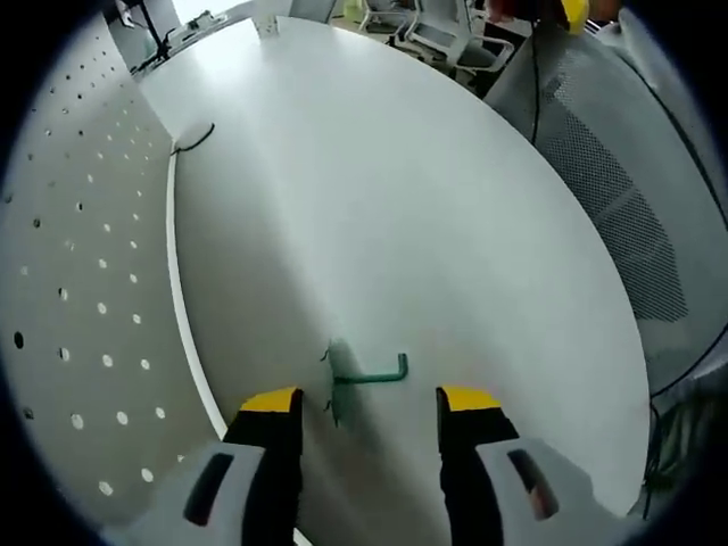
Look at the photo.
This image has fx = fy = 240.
The estimated distance from the green hook at (366,377) to the spot at pixel (439,162) is 16.4 centimetres.
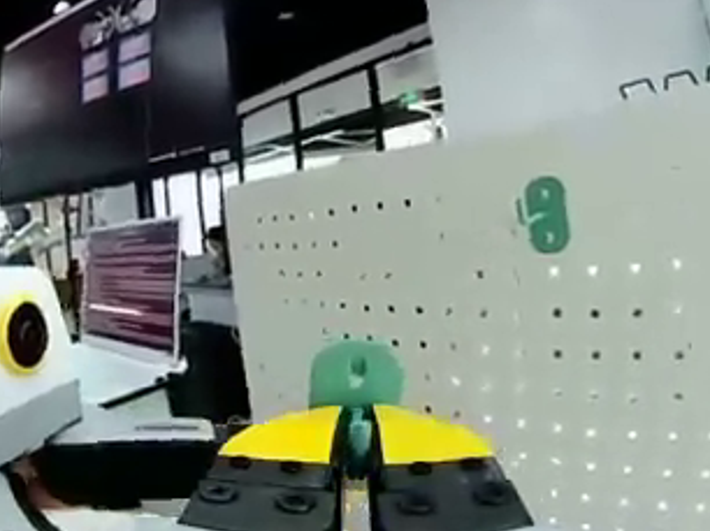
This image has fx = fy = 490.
The estimated distance from the spot at pixel (205,93) to the spot at pixel (124,328) is 44.9 centimetres.
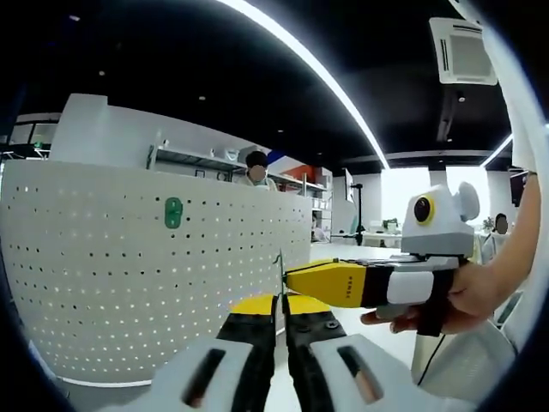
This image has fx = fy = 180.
The estimated distance from the white pegboard at (129,266) to the spot at pixel (315,246) is 183.1 centimetres.
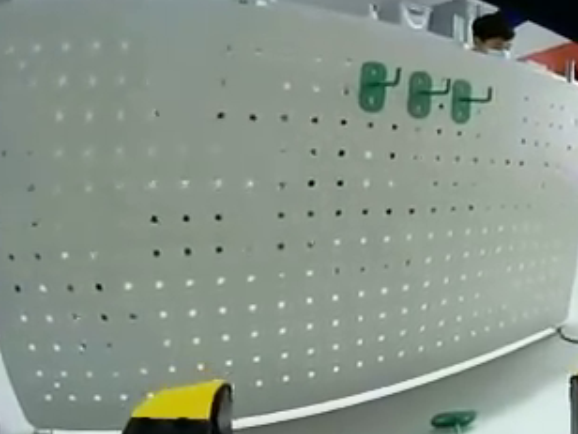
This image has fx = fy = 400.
The estimated distance from the spot at pixel (68,248) to the pegboard at (280,211) is 18.0 centimetres.
